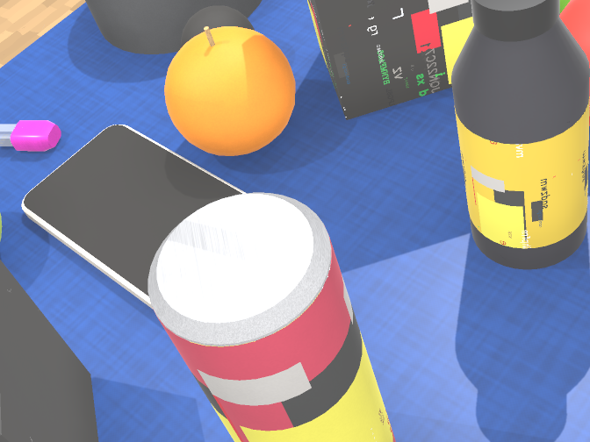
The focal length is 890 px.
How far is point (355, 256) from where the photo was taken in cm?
41.0

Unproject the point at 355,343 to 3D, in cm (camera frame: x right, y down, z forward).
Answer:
(1.8, 3.7, 27.0)

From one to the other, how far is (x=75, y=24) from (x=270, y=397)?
1.327ft

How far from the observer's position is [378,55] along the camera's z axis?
442mm

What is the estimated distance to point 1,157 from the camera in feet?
1.696

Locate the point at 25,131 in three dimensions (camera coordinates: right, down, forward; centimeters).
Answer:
(-15.2, -5.1, 50.7)

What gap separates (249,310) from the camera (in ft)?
0.766

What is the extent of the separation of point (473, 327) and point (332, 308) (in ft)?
0.459

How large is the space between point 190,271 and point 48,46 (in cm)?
37.9

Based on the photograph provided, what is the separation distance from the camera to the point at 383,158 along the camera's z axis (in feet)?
1.462

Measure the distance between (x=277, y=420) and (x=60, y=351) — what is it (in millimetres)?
138

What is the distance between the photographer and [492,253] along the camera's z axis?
0.386 metres

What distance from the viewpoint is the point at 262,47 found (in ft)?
1.435

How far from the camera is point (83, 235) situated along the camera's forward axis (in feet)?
1.470

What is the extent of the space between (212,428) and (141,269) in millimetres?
92

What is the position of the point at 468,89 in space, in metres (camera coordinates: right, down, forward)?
(0.063, -0.048, 0.324)

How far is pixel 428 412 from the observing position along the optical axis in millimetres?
350
